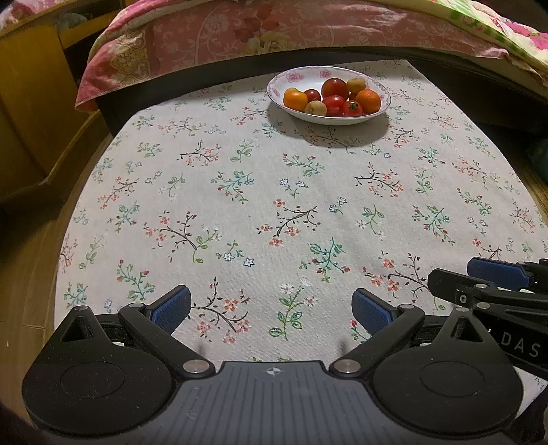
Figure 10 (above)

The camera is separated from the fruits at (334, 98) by 30.9 centimeters.
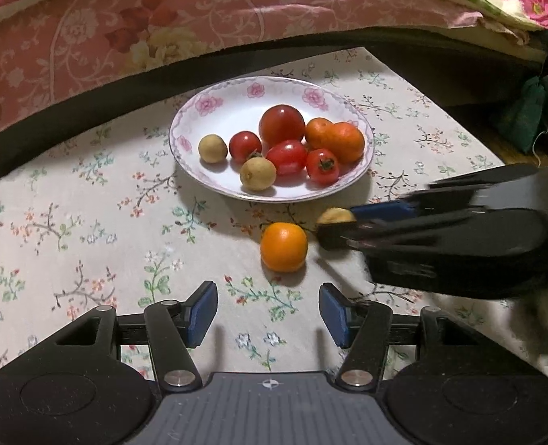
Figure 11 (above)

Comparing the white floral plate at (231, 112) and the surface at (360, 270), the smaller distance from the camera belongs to the surface at (360, 270).
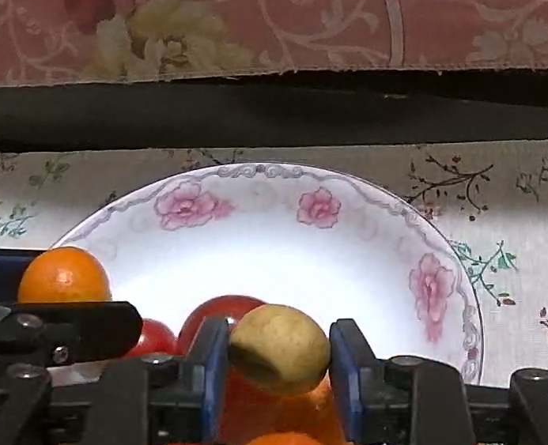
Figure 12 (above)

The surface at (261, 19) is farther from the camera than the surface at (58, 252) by 7.3 centimeters.
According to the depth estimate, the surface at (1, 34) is 31.3 centimeters from the camera.
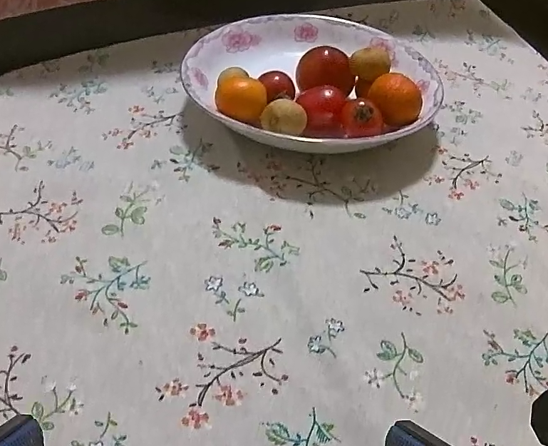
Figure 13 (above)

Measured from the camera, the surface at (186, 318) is 25.3 centimeters away.
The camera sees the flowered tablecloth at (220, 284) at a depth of 27.0 centimeters.
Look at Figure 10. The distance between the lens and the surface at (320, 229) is 23.6 centimeters.
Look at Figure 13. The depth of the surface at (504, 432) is 21.6 centimeters.
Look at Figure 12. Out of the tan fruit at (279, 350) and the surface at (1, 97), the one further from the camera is the surface at (1, 97).
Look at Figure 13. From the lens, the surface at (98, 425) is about 20.8 centimeters away.
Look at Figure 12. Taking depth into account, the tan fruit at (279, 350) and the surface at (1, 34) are 27.7 centimeters apart.
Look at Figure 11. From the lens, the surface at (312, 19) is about 31.9 centimeters away.
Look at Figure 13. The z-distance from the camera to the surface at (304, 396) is 22.7 centimeters.
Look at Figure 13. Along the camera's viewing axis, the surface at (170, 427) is 21.1 centimeters out.
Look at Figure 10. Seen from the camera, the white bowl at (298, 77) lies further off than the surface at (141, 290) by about 16.9 centimeters.
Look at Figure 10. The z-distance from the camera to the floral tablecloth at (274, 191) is 26.4 centimeters.
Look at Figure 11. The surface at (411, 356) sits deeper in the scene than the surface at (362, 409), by 12.8 centimeters.
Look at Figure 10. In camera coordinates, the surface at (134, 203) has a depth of 26.7 centimeters.
